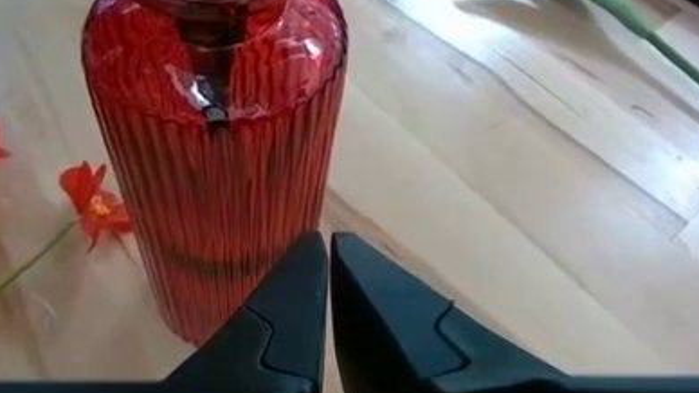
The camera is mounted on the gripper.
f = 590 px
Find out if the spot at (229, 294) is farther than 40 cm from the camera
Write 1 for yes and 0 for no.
0
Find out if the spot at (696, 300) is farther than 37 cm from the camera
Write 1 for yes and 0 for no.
0
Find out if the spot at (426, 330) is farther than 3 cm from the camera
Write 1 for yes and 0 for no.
1
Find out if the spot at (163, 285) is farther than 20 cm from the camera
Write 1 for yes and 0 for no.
0
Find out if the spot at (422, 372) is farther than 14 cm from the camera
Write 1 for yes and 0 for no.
0
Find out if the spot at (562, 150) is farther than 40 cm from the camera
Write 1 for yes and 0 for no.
0
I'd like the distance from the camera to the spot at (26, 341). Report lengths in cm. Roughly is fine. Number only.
18
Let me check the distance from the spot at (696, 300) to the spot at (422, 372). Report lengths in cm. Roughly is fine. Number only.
19
